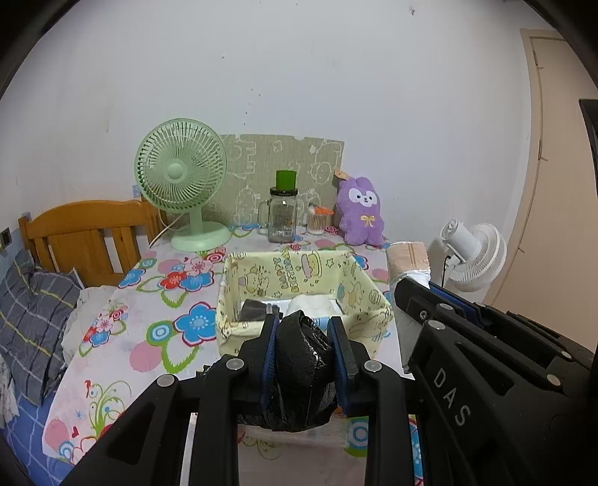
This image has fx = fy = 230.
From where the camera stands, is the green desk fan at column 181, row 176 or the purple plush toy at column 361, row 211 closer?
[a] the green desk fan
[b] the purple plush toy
[a] the green desk fan
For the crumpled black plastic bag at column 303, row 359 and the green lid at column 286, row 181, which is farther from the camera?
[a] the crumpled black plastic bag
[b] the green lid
[b] the green lid
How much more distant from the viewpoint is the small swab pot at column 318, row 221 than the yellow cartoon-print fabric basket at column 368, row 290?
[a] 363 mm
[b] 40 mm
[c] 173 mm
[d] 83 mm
[a] 363 mm
